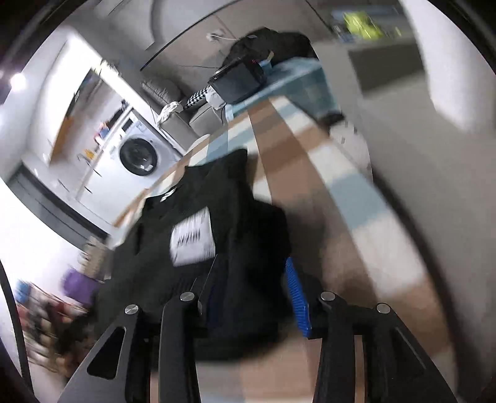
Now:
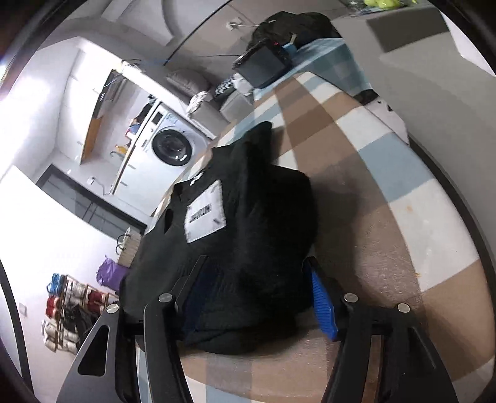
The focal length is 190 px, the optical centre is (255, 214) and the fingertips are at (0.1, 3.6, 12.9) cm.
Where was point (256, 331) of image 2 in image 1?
[244, 339]
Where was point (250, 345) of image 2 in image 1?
[239, 352]
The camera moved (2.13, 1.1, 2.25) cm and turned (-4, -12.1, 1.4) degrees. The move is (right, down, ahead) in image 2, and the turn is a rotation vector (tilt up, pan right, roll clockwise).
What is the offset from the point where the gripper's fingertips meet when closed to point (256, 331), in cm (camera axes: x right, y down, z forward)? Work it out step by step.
Match in image 1: (244, 339)
Lens distortion: noticeable, but triangulation still works here
Without the rotation = (244, 339) rotated by (4, 12.1, -1.4) degrees = (287, 322)
Shift in x = 287 - 256 = 31 px
Pixels from centre = 287 - 255 = 32 px
Depth = (focal length * move right - pixels from centre * move ahead) / shift = (190 * 2.13 - 32 * 2.25) / 31 = (404.7 - 72) / 31 = 332.7 / 31 = 10.7 cm
Right of the camera ≈ 0.1 cm
Down from the camera ≈ 7.6 cm
From the fingertips = (right, down, depth) - fingertips = (0.1, 7.6, 10.7) - (0.1, 3.6, 12.9) = (0.0, 4.0, -2.2) cm
Between the fingers? no
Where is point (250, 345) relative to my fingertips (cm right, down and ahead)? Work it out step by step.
Match in image 1: (239, 352)
Lens distortion: noticeable, but triangulation still works here
Without the rotation = (239, 352) rotated by (4, 12.1, -1.4) degrees = (282, 333)
Shift in x = 282 - 250 = 32 px
Pixels from centre = 282 - 255 = 27 px
Depth = (focal length * move right - pixels from centre * move ahead) / shift = (190 * 2.13 - 27 * 2.25) / 32 = (404.7 - 60.75) / 32 = 343.95 / 32 = 10.7 cm
Right of the camera ≈ -0.3 cm
Down from the camera ≈ 8.9 cm
From the fingertips = (right, down, depth) - fingertips = (-0.3, 8.9, 10.7) - (0.1, 3.6, 12.9) = (-0.4, 5.3, -2.2) cm
Between the fingers? no
